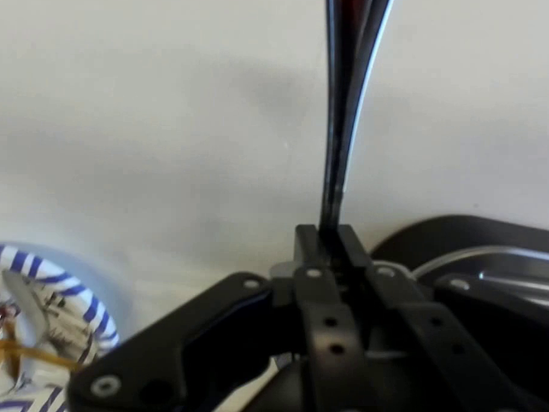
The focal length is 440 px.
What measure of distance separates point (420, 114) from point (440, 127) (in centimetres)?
1.5

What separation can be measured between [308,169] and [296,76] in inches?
2.06

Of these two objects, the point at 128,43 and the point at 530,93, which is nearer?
the point at 128,43

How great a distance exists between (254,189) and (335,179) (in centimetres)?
10.1

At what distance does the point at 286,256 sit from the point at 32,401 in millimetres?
194

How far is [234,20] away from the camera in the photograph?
208 millimetres

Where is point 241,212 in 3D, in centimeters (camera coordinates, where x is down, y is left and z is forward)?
(0.4, 1.9, 25.9)

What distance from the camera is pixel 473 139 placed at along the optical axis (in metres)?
0.26

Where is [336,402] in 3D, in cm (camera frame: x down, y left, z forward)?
(3.2, -1.0, 7.2)

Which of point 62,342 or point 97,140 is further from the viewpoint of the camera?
point 62,342

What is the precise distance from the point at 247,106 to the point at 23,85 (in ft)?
0.36

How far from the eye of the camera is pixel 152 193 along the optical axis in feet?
0.81

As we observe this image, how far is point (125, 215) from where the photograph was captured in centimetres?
25.0

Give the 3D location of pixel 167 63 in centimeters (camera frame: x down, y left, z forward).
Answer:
(-7.0, 5.2, 21.4)

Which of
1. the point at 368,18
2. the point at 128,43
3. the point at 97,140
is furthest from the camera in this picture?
the point at 97,140

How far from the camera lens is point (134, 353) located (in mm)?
91

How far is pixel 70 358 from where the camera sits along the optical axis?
0.27 metres

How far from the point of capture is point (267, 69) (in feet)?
0.73

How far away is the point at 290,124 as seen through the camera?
237 mm

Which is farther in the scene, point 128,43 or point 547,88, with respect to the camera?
point 547,88

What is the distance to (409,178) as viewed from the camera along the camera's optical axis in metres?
0.26

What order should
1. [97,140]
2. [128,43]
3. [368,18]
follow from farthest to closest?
1. [97,140]
2. [128,43]
3. [368,18]
